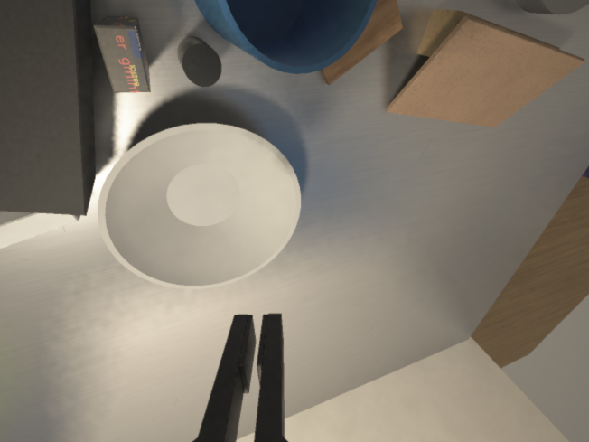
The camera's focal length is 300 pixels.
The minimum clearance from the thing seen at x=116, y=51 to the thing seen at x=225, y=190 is 0.025 m.
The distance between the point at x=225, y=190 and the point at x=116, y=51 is 0.131 m.
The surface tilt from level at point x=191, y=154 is 40°.
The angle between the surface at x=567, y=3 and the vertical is 90°.
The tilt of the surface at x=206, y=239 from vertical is 51°.
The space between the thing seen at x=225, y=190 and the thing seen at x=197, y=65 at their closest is 0.020 m.
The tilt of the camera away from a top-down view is 42°.
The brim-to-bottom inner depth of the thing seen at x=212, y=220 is 0.036 m.
